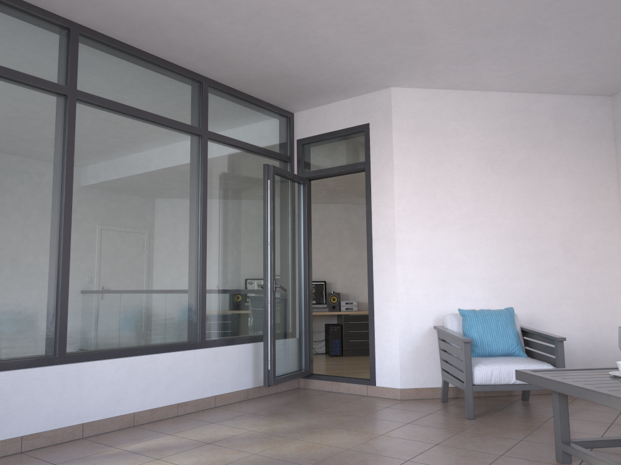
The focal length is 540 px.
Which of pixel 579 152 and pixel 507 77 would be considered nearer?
pixel 507 77

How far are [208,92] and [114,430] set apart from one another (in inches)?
115

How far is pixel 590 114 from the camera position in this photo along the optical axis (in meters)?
5.38

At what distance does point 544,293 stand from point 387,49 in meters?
2.71

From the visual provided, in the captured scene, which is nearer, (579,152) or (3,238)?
(3,238)

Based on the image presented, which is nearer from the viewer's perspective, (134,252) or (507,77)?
(134,252)

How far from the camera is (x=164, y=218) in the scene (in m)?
4.37

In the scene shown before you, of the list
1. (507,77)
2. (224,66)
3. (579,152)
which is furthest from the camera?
(579,152)

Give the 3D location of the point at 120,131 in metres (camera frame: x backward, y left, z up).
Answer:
(-4.10, 1.45, 0.77)

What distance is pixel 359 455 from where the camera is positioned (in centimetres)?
315

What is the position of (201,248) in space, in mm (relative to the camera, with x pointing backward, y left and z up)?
(-4630, 942, -138)

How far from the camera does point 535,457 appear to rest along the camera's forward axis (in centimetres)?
308

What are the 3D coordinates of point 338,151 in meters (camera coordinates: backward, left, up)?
(-5.46, -0.29, 0.83)

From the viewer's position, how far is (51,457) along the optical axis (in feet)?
10.5

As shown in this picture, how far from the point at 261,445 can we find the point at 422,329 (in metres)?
2.06

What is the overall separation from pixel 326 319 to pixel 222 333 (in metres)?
5.01

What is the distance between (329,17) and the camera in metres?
3.82

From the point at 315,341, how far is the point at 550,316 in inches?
201

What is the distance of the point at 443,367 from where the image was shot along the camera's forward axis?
15.2 ft

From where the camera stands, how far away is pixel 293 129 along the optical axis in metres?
5.80

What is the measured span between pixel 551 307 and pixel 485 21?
273 centimetres

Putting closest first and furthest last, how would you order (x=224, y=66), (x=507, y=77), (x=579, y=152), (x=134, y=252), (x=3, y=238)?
1. (x=3, y=238)
2. (x=134, y=252)
3. (x=224, y=66)
4. (x=507, y=77)
5. (x=579, y=152)

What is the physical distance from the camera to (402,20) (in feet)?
12.7
